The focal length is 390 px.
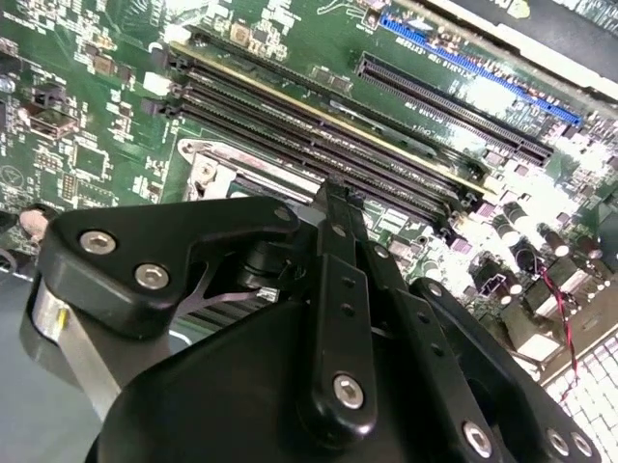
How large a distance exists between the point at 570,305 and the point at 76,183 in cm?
26.2

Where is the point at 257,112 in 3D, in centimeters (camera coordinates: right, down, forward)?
(-2.2, -5.2, 16.9)

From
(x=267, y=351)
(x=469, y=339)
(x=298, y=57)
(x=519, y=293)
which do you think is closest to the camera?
(x=267, y=351)

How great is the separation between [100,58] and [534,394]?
0.20 metres

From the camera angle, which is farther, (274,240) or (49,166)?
(49,166)

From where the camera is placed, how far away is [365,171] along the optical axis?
17.6 centimetres

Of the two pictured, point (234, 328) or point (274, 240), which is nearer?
point (234, 328)

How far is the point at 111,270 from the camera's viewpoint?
2.67 inches

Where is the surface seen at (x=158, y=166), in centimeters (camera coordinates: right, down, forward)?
(-7.4, -3.2, 19.1)

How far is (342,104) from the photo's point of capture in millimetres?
157

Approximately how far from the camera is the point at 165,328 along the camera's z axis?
0.244ft

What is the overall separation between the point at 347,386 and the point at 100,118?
0.18m

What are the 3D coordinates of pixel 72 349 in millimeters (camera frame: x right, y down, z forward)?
(-44, 23, 72)

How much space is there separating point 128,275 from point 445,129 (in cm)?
14.5

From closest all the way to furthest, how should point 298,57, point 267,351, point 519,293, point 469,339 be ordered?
1. point 267,351
2. point 469,339
3. point 298,57
4. point 519,293

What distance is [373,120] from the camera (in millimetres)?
158

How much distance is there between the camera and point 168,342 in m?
0.07

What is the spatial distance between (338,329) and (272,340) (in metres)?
0.01

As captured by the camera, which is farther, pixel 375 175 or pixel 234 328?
pixel 375 175

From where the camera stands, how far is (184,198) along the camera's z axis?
0.19 metres

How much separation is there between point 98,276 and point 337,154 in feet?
0.42

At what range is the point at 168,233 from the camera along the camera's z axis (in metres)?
0.08

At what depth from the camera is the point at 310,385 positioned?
0.203ft
